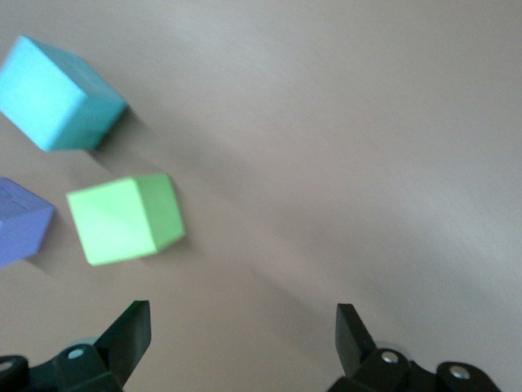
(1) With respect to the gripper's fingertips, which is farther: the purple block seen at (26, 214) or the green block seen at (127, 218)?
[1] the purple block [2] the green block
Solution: 1
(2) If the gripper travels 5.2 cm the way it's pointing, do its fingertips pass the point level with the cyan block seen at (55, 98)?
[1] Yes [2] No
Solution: 2
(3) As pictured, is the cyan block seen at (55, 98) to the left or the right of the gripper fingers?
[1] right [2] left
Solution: 2
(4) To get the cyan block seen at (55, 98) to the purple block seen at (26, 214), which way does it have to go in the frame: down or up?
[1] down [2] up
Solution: 1
